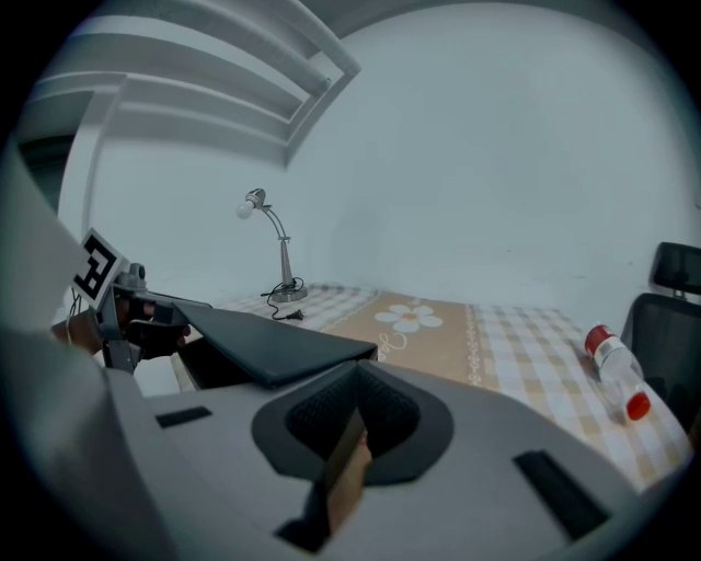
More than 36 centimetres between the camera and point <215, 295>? yep
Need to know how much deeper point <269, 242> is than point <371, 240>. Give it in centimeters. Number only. 17.4
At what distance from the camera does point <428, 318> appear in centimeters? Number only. 40.9
